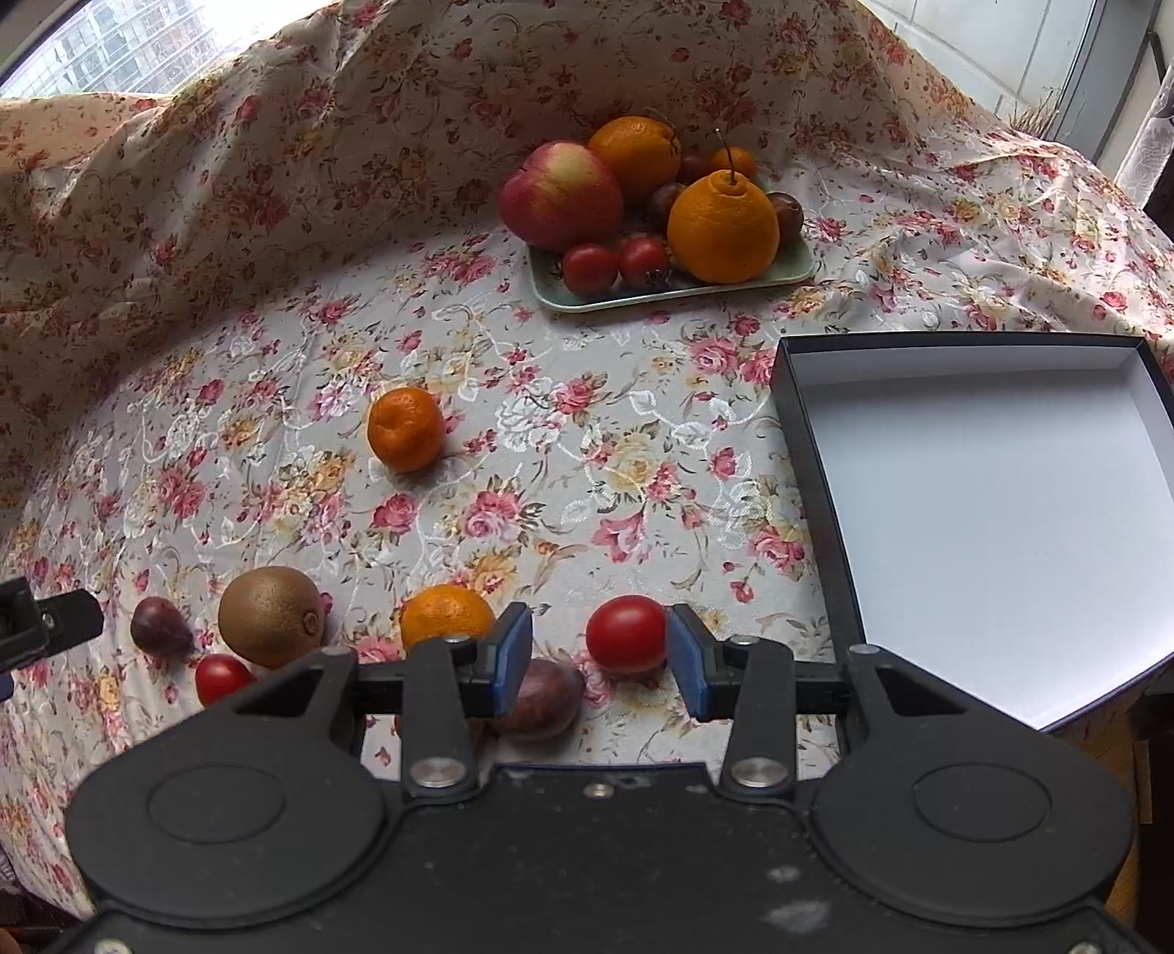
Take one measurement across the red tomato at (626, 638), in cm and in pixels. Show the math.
True size ~ 3.5 cm
Endpoints: (626, 594), (626, 679)
Apparent size = 679 - 594 = 85 px
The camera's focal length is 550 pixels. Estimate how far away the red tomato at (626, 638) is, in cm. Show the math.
Distance = focal length * true size / apparent size = 550 * 3.5 / 85 = 22.6 cm
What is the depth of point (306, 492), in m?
0.276
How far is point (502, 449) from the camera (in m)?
0.280
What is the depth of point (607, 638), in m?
0.212
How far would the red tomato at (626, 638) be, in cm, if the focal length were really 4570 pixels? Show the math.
Distance = focal length * true size / apparent size = 4570 * 3.5 / 85 = 188.2 cm
